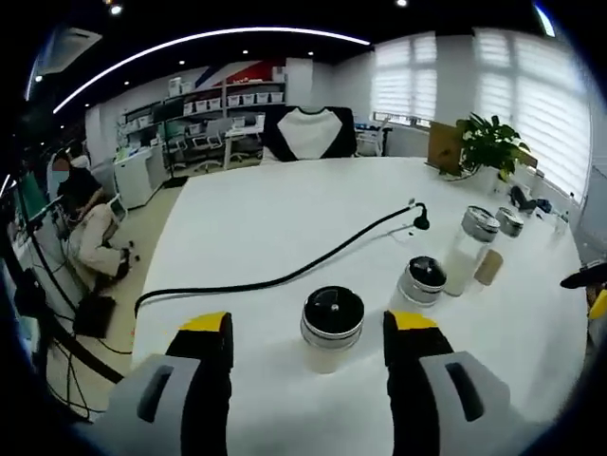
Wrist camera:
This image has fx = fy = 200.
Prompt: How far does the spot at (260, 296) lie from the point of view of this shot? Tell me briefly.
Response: 24.6cm.

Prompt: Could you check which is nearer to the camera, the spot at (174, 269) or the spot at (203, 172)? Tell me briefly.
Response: Going with the spot at (174, 269).

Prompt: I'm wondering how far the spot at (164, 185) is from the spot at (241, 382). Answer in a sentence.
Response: I get 366.1cm.

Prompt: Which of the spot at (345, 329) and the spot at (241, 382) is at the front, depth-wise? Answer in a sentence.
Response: The spot at (345, 329) is in front.

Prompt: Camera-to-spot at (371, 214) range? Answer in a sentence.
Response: I'd estimate 44.1cm.

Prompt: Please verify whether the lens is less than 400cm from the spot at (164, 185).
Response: yes

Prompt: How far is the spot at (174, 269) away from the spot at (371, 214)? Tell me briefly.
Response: Roughly 41.4cm.

